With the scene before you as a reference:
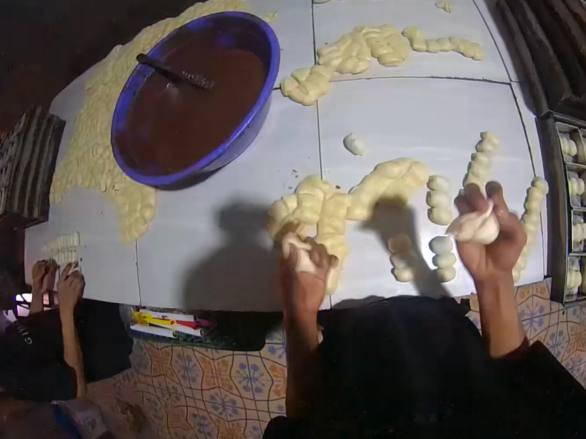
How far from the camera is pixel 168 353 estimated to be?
1.586 metres

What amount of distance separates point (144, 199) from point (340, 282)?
517 mm

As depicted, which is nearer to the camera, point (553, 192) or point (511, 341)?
point (511, 341)

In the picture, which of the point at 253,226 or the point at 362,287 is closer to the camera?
the point at 362,287

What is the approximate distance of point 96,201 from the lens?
0.680 meters

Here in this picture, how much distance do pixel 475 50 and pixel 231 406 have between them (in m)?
2.106

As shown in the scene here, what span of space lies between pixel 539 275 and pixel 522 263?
70mm

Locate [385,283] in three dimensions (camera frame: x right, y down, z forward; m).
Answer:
(0.176, 0.123, 0.490)

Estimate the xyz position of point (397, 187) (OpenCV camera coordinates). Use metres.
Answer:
(0.197, -0.063, 0.489)

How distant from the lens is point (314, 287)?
41.6cm

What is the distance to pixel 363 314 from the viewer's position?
0.445 meters

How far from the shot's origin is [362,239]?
0.504 m

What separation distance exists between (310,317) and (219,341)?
1.474ft

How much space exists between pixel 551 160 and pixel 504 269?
42.3cm

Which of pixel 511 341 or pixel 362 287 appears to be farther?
pixel 362 287

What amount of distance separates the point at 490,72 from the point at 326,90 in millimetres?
419

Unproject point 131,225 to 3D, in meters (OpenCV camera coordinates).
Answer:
(-0.436, 0.012, 0.631)

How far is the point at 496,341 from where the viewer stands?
265 millimetres

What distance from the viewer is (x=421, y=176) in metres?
0.483

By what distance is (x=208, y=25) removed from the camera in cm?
53.7

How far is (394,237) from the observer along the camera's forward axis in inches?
18.75
